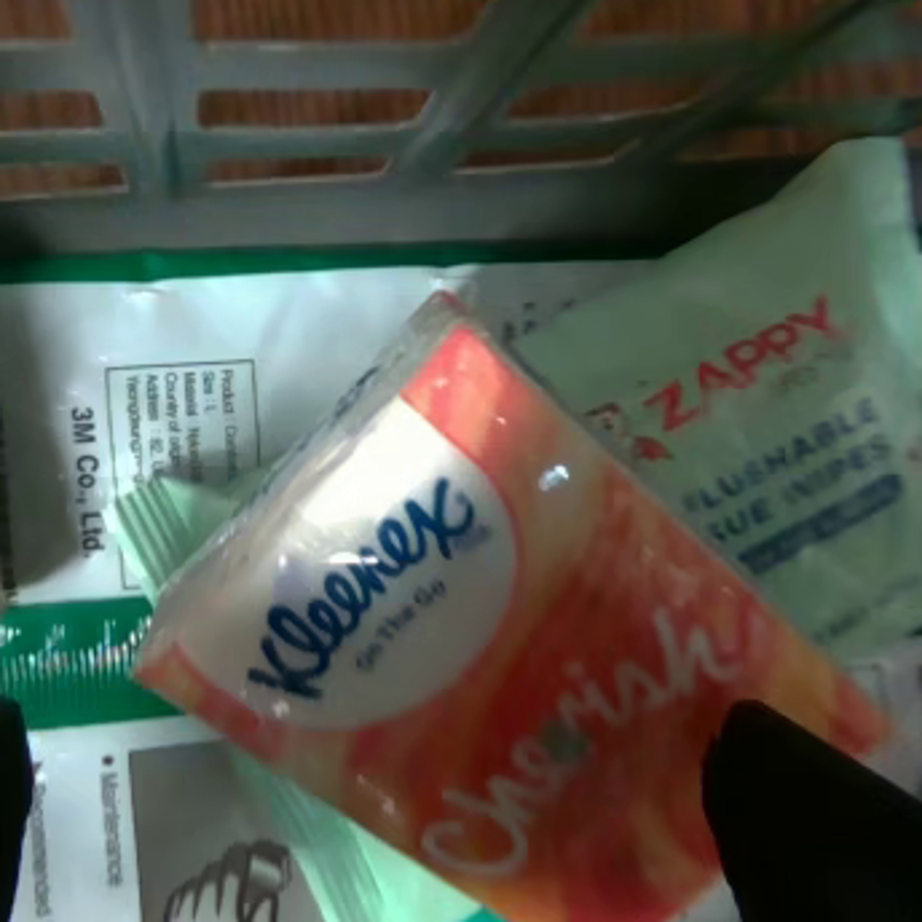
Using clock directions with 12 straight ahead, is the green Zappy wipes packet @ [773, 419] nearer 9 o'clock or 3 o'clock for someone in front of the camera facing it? 9 o'clock
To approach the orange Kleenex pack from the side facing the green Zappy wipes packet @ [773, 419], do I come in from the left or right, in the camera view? Right
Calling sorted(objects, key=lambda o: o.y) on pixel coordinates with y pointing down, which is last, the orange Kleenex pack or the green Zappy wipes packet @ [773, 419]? The orange Kleenex pack
